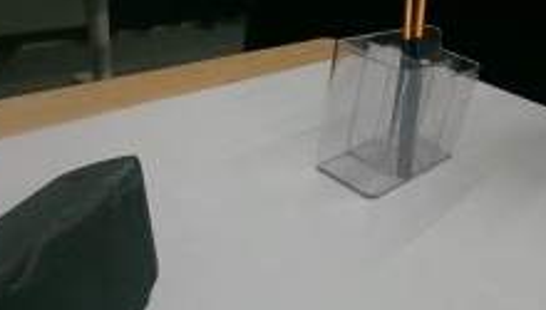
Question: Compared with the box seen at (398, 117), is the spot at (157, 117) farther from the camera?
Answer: Yes.

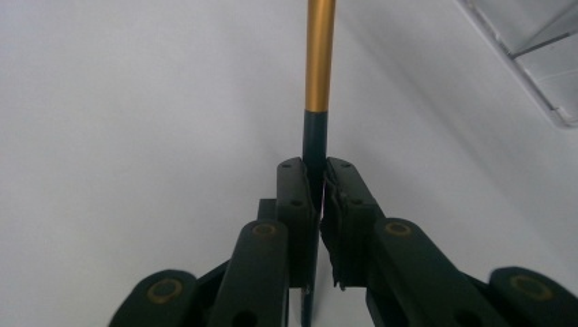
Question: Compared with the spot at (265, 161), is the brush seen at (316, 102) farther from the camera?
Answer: No.

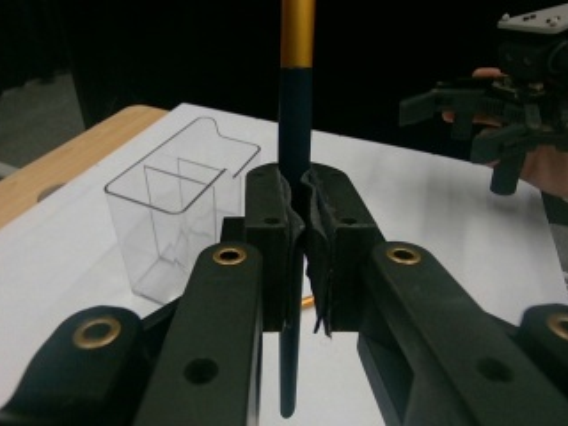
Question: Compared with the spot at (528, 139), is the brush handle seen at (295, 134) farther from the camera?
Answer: No.

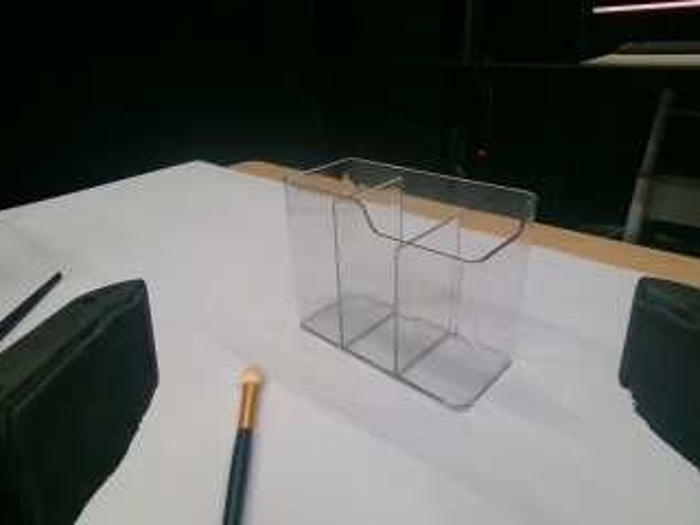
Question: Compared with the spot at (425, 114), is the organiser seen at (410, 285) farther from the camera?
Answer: No.

